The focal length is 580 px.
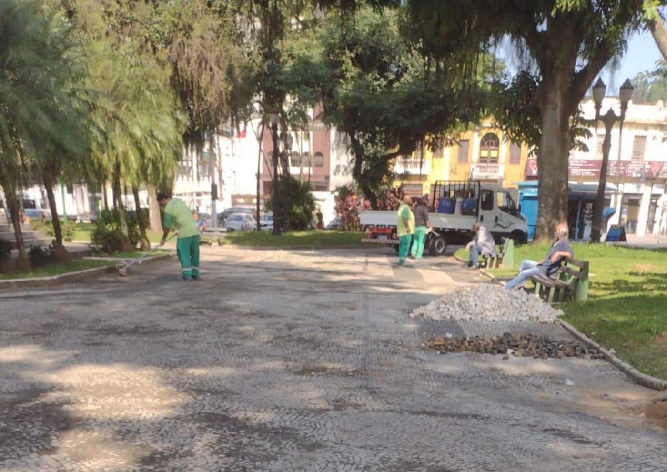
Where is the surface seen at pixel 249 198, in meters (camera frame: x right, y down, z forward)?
(-8.31, -3.74, 57.53)

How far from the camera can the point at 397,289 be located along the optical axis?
10922 mm

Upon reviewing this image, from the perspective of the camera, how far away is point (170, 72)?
2069cm

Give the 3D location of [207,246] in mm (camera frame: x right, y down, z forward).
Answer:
(-4675, 405, 21391)

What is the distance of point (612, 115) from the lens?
1883 centimetres

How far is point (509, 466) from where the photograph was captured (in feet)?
11.8

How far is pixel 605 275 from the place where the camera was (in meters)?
12.4

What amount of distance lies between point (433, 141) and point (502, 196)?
6792 mm

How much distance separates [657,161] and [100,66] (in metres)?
42.2

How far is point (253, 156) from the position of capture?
5669cm

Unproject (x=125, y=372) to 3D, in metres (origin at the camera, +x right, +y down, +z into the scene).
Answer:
(-1.89, 1.24, 5.26)

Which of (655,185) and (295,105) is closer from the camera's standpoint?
(295,105)

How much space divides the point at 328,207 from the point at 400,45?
88.6ft

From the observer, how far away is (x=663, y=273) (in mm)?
12609

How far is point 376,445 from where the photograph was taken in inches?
152

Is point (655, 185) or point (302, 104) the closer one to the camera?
point (302, 104)

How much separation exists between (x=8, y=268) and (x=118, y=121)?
4.76m

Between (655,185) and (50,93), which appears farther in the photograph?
(655,185)

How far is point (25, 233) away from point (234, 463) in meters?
15.0

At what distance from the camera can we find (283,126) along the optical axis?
26.2 m

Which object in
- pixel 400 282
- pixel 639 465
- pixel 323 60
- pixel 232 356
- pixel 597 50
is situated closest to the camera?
pixel 639 465

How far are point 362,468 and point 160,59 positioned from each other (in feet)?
65.2

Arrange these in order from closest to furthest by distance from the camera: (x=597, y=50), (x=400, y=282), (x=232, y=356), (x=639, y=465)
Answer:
(x=639, y=465)
(x=232, y=356)
(x=400, y=282)
(x=597, y=50)
